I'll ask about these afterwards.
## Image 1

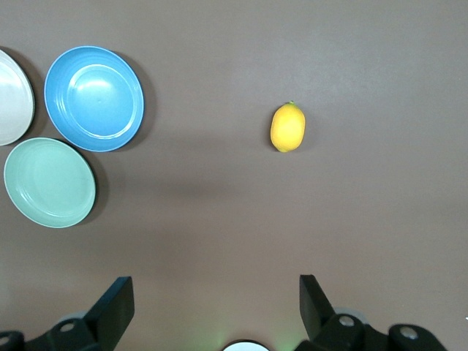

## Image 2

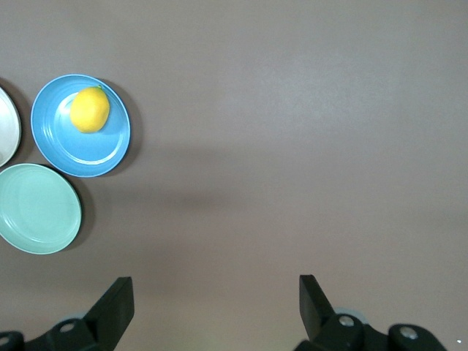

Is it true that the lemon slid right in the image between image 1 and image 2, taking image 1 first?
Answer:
No.
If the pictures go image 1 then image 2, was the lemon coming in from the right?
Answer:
Yes.
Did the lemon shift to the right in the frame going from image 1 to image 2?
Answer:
No.
